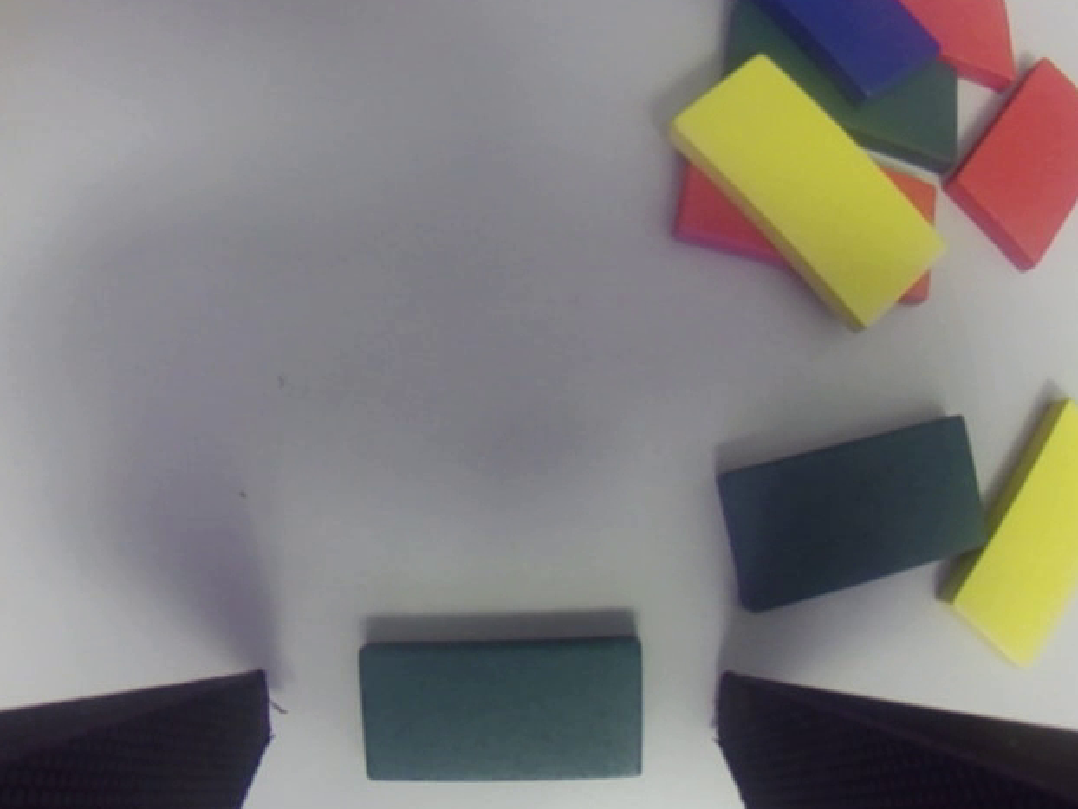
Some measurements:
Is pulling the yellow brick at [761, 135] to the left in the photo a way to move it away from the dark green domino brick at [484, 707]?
no
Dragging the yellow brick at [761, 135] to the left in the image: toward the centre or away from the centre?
toward the centre
